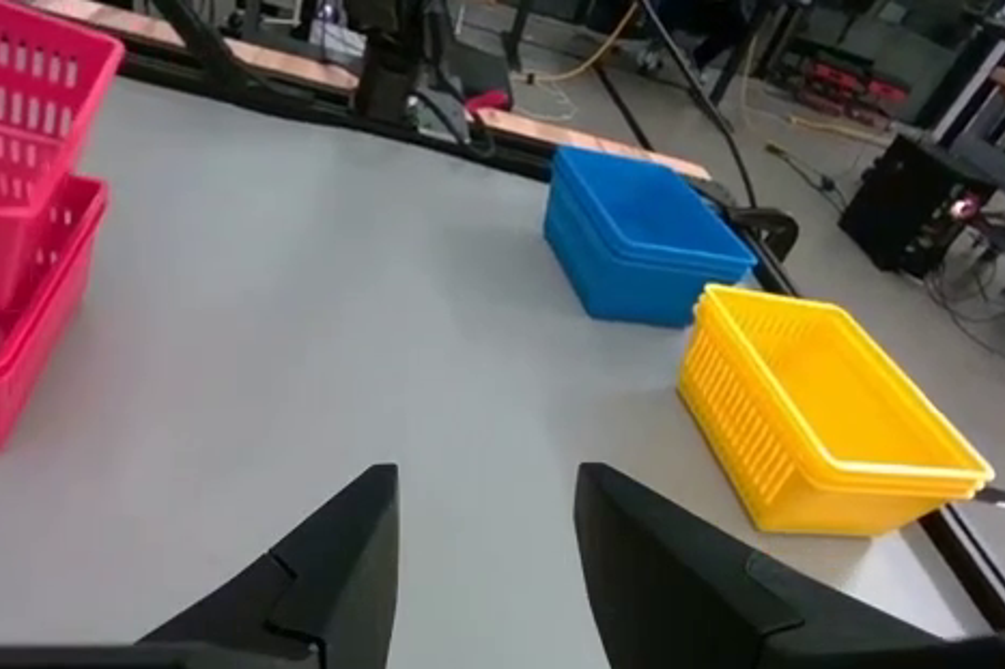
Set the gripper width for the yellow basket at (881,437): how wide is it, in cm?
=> 16.5
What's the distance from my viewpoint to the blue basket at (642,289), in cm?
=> 49.1
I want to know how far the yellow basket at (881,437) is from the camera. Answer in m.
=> 0.417
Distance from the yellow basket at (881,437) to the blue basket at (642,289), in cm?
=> 17.4
